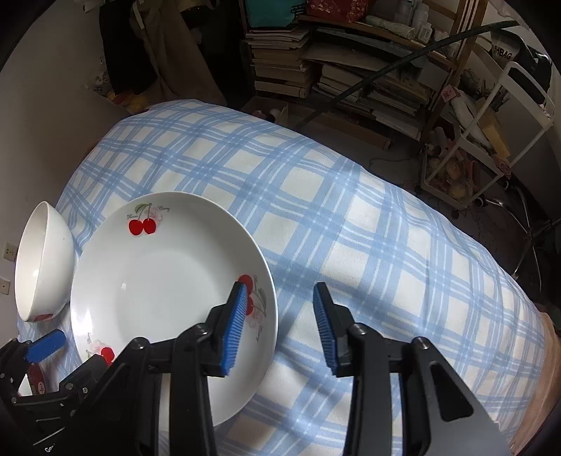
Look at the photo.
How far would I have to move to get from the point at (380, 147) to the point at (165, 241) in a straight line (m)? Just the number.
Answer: 0.779
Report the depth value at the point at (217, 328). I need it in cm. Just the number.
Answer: 7.7
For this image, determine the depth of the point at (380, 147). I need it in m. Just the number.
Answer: 0.695
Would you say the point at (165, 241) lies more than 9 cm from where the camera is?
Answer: Yes
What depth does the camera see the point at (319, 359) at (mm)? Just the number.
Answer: 127
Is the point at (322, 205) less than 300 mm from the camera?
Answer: Yes
